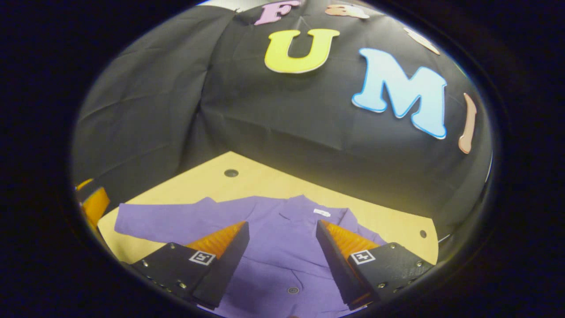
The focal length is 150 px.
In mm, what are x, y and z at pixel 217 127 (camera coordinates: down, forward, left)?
(-193, 625, 323)

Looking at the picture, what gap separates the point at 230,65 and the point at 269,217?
28.42 inches

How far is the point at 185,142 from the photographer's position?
2.286ft

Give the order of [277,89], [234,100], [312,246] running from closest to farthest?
[312,246], [277,89], [234,100]

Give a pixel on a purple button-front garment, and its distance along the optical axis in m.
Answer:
(282,233), 0.291 m

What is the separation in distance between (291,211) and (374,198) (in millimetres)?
343

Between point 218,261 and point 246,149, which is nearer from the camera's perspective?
point 218,261

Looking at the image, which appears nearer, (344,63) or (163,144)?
(344,63)

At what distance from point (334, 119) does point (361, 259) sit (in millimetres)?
445

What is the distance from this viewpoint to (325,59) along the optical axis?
0.345 metres

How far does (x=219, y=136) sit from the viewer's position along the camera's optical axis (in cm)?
64.1

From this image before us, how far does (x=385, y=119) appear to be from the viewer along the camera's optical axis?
345mm

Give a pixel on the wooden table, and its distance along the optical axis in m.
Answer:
[260, 181], 0.484 m

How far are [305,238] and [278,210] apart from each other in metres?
0.115

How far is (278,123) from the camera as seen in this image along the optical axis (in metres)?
0.500

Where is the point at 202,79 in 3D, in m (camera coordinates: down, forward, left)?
(-0.539, 0.581, 0.464)

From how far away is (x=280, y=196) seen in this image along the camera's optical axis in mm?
432

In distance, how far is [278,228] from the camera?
0.306 m

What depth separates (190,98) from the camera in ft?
2.001
